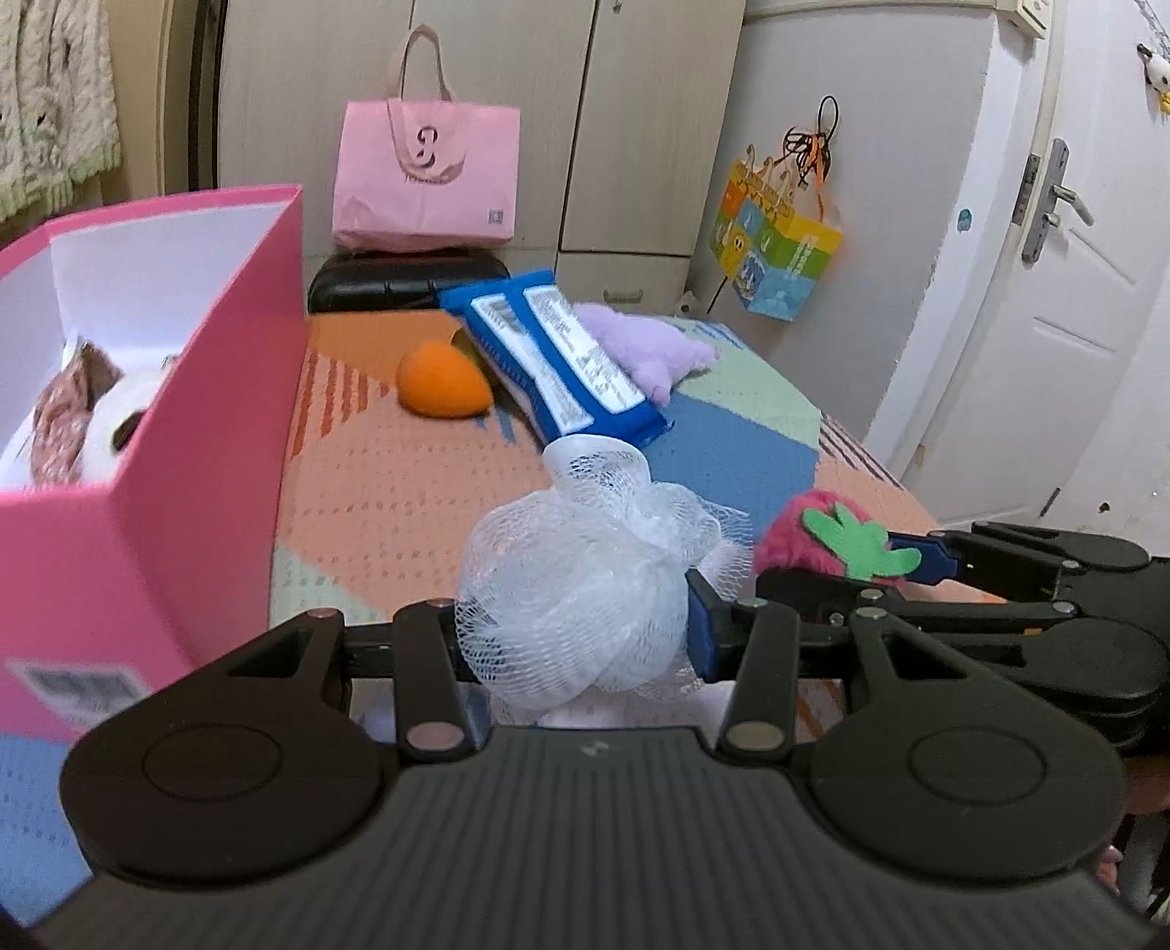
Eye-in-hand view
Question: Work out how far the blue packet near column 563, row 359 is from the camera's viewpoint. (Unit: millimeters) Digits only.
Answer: 296

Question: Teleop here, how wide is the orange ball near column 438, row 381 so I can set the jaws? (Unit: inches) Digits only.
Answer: 1.9

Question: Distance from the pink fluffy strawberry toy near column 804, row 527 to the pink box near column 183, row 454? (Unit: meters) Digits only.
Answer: 0.183

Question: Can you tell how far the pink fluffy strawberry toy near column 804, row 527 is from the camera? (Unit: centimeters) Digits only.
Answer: 17.4

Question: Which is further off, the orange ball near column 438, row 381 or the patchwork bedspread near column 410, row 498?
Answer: orange ball

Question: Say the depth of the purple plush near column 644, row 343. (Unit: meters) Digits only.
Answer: 0.329

